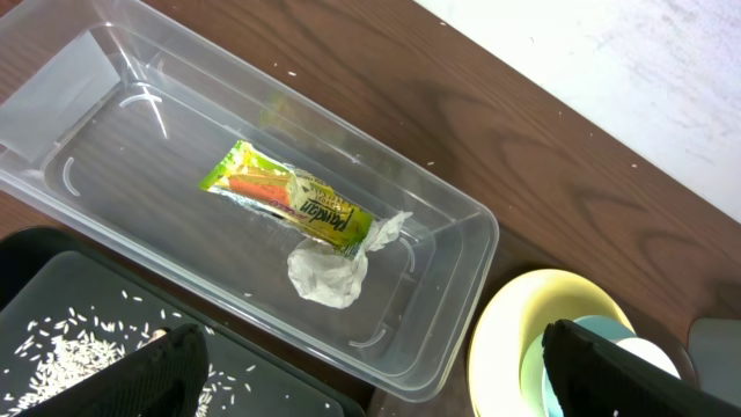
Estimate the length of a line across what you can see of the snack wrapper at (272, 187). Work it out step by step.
True size ~ 13.5 cm
Edges: (220, 163), (367, 233)
Size in pixels = sqrt((367 - 220)**2 + (233 - 163)**2) = 163 px
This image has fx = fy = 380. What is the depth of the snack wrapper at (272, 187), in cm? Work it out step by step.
Depth = focal length * true size / size in pixels = 380 * 13.5 / 163 = 31.5 cm
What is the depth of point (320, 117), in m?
0.250
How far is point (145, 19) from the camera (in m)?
0.243
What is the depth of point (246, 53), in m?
0.359
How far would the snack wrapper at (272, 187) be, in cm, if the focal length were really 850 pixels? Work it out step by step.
Depth = focal length * true size / size in pixels = 850 * 13.5 / 163 = 70.4 cm
